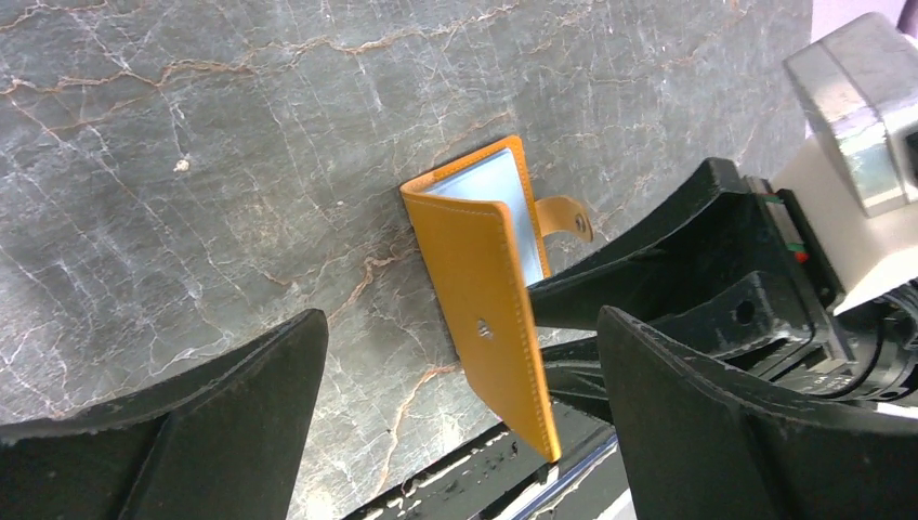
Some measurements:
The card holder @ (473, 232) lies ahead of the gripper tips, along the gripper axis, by 33 millimetres.
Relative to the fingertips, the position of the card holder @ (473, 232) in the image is higher.
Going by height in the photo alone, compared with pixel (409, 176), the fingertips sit lower.
